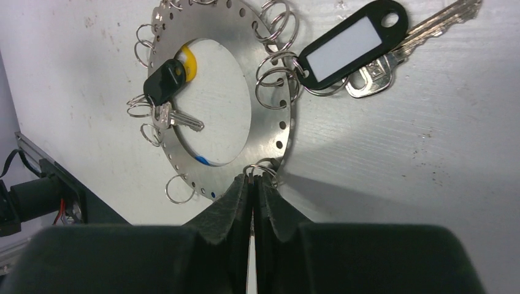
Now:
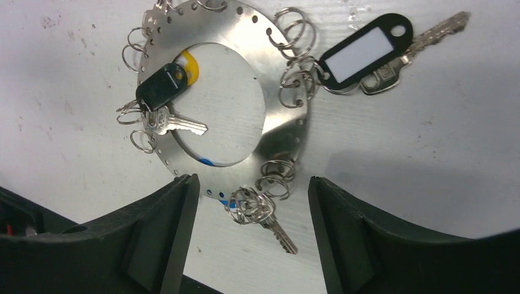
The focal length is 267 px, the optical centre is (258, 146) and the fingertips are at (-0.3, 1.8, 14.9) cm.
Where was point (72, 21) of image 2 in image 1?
[104, 20]
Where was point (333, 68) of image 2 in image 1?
[313, 65]
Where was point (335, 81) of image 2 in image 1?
[315, 80]
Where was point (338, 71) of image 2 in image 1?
[319, 69]
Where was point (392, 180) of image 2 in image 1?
[383, 201]
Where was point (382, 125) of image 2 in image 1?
[371, 134]
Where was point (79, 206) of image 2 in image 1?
[109, 190]
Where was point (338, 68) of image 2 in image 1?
[319, 66]
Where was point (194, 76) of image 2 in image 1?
[193, 73]
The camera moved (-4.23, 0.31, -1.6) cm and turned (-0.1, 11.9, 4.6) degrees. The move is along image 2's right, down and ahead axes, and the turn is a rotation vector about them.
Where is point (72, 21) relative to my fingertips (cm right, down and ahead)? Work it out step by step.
Match in image 1: (104, 20)
Lens distortion: small
With the camera's turn undone = (104, 20) rotated by (0.1, -11.9, -4.6) degrees = (6, 16)
Parallax in x = 6 − 72 = -66 px
Pixels from centre = 6 − 258 = -252 px
Depth = (focal length × move right − pixels from centre × move ahead) ÷ parallax = (267 × (-4.23) − (-252) × (-1.6)) ÷ (-66) = (-1129.41 − 403.2) ÷ (-66) = -1532.61 ÷ (-66) = 23.2 cm
Right of the camera ≈ -16.4 cm
Down from the camera ≈ -11.1 cm
Offset = (right, down, depth) − fingertips = (-16.4, -11.1, 23.2) − (-0.3, 1.8, 14.9) = (-16.1, -12.9, 8.3) cm
Between the fingers? no
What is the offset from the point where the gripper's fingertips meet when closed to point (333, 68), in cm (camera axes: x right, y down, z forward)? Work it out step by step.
Match in image 1: (313, 65)
Lens distortion: small
With the camera's turn undone = (313, 65) rotated by (0.1, -11.9, -4.6) degrees = (250, 64)
Parallax in x = 250 − 333 = -83 px
Pixels from centre = 250 − 258 = -8 px
Depth = (focal length × move right − pixels from centre × move ahead) ÷ parallax = (267 × (-4.23) − (-8) × (-1.6)) ÷ (-83) = (-1129.41 − 12.8) ÷ (-83) = -1142.21 ÷ (-83) = 13.8 cm
Right of the camera = (x − centre x) × depth ÷ focal length = (333 − 258) × 13.8 ÷ 267 = 3.9 cm
Down from the camera = (y − centre y) × depth ÷ focal length = (68 − 146) × 13.8 ÷ 267 = -4.0 cm
Offset = (right, down, depth) − fingertips = (3.9, -4.0, 13.8) − (-0.3, 1.8, 14.9) = (4.2, -5.8, -1.1) cm
Between the fingers? no
